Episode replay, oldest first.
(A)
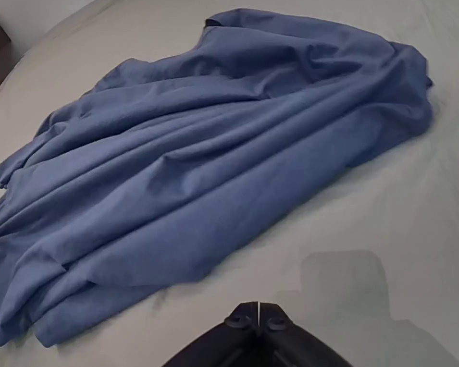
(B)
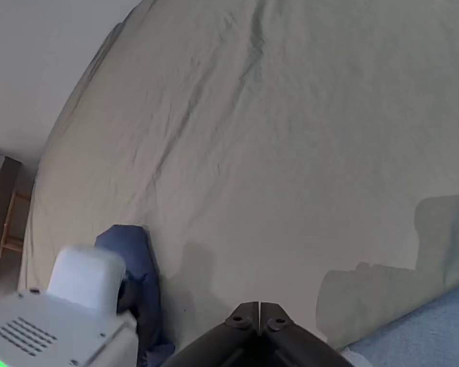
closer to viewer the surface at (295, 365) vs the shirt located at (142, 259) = the surface at (295, 365)
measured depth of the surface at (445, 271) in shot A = 13 cm
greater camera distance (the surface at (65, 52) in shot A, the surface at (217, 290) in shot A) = the surface at (65, 52) in shot A
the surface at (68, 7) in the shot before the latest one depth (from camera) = 111 cm
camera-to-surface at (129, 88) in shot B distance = 59 cm
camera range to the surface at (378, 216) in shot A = 16 cm
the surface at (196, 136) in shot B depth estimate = 32 cm
